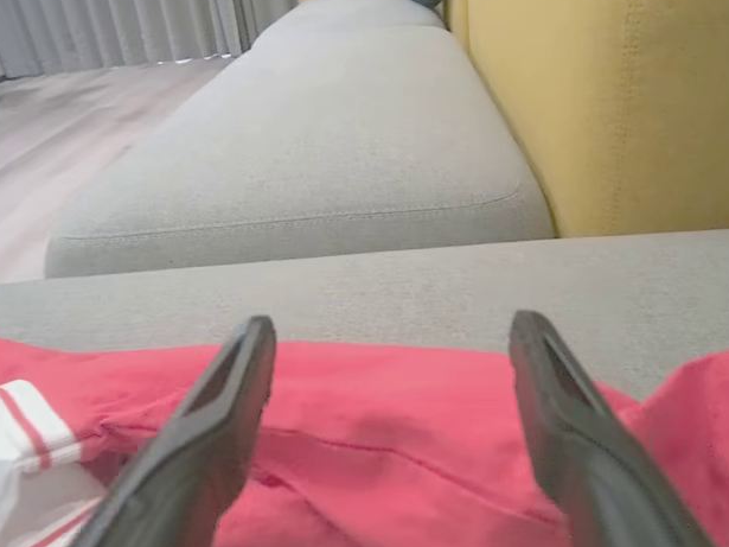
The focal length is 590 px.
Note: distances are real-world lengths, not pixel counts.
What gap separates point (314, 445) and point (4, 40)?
4408 mm

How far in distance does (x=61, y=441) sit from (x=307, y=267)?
0.227 m

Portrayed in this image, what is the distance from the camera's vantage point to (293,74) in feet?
3.411

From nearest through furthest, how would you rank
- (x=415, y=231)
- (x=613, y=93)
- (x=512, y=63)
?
(x=613, y=93) → (x=415, y=231) → (x=512, y=63)

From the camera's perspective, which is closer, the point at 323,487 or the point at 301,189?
the point at 323,487

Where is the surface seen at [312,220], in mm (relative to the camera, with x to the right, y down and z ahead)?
(-53, -54, 597)

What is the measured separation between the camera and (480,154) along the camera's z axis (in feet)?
2.160

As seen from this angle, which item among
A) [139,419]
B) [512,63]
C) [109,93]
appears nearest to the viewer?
[139,419]

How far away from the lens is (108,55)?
12.143ft

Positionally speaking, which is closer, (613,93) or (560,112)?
(613,93)

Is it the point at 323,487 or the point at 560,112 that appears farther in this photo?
the point at 560,112

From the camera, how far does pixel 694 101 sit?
0.462m

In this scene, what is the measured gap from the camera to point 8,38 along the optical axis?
12.051 feet

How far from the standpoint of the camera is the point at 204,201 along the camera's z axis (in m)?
0.628

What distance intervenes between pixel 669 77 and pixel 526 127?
0.286 m

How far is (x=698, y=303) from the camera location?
320mm

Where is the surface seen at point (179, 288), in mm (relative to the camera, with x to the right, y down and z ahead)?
(-130, 11, 415)

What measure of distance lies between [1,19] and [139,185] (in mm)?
3831

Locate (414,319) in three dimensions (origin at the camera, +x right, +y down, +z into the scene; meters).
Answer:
(0.028, 0.027, 0.333)

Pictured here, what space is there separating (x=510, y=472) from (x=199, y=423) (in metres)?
0.101

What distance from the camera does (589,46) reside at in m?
0.503

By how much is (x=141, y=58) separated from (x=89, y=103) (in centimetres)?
101.7

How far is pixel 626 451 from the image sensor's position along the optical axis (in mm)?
75
